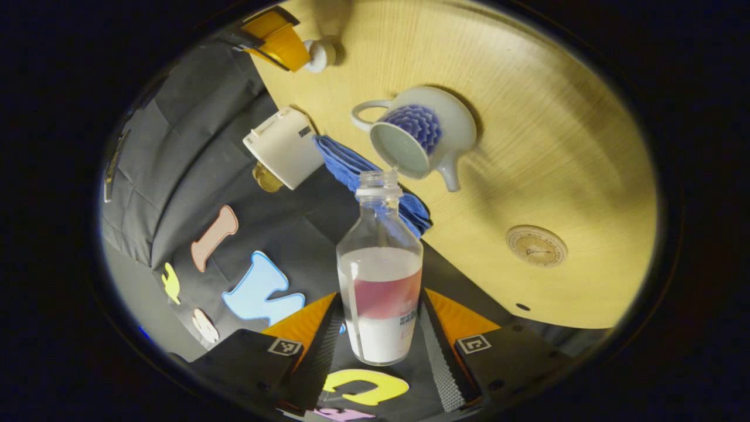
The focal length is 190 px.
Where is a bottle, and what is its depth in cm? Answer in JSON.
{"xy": [378, 249], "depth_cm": 10.1}
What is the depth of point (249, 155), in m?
0.619
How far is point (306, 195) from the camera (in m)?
0.555
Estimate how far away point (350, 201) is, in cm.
54.5
